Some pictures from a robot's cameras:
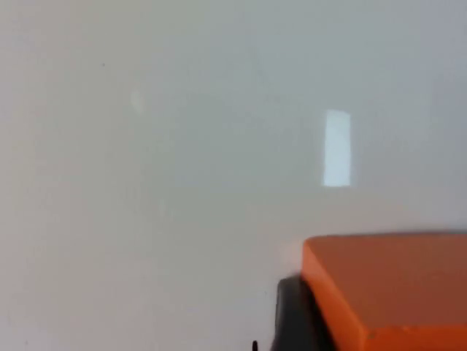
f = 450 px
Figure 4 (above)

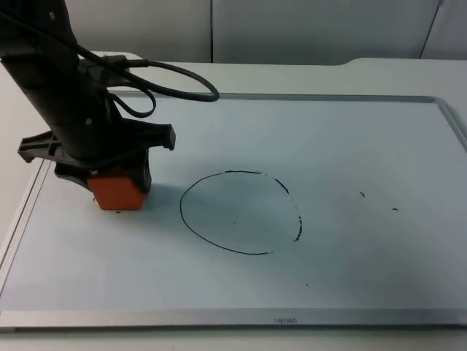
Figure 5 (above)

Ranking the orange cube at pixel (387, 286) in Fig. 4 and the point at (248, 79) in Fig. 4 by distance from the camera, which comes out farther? The point at (248, 79) in Fig. 4, it's more distant.
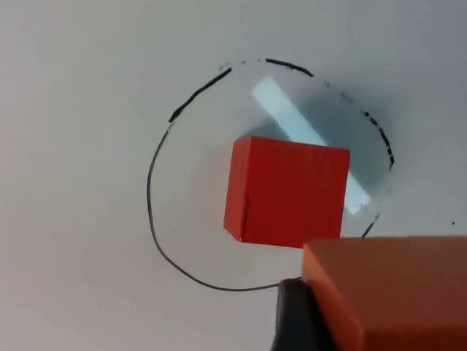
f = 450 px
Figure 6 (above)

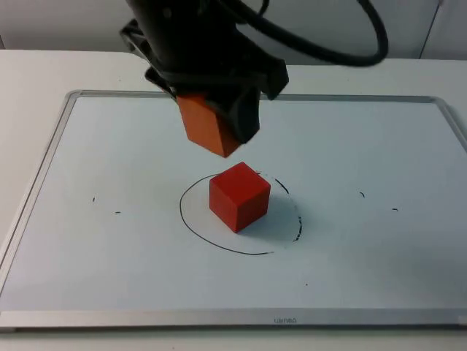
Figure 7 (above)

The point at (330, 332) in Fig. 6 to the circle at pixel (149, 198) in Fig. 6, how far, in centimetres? Looks like 17.7 cm.
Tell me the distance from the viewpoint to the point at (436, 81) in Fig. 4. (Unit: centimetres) It's 13.2 cm away.
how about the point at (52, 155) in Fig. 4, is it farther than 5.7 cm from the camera Yes
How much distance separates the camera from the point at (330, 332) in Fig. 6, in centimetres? It's 9.0 cm away.
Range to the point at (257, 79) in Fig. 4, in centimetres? It's roughly 12.2 cm from the lens.
